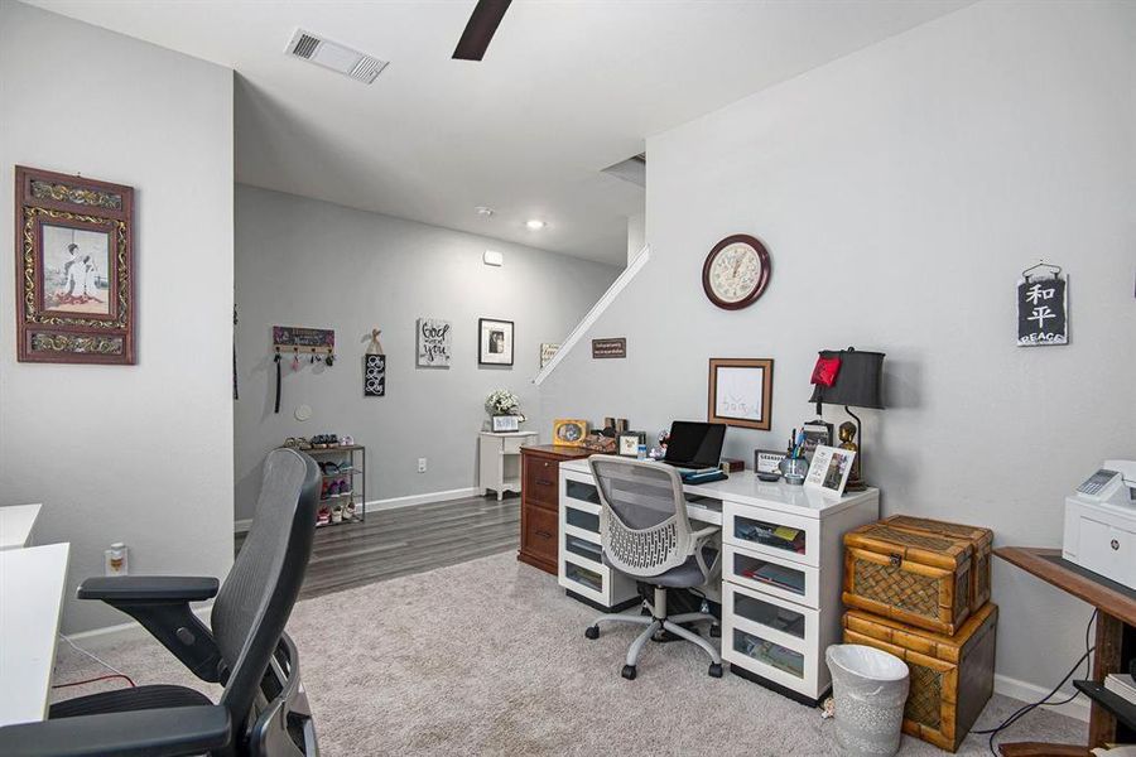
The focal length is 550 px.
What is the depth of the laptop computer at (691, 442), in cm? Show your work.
Edges: (665, 442), (724, 442)
Actual size ~ 31.2 cm
Apparent size = 724 - 665 = 59 px
Depth = focal length * actual size / apparent size = 550 * 31.2 / 59 = 290.8 cm
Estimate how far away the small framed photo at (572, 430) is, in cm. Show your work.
Edges: (552, 432), (588, 432)
Actual size ~ 25.5 cm
Apparent size = 588 - 552 = 36 px
Depth = focal length * actual size / apparent size = 550 * 25.5 / 36 = 389.6 cm
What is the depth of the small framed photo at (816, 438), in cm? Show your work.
Edges: (809, 420), (809, 460)
Actual size ~ 19.3 cm
Apparent size = 460 - 420 = 40 px
Depth = focal length * actual size / apparent size = 550 * 19.3 / 40 = 265.4 cm
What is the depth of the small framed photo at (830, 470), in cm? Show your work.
Edges: (837, 447), (823, 492)
Actual size ~ 20.8 cm
Apparent size = sqrt((837 - 823)**2 + (492 - 447)**2) = 47 px
Depth = focal length * actual size / apparent size = 550 * 20.8 / 47 = 243.4 cm
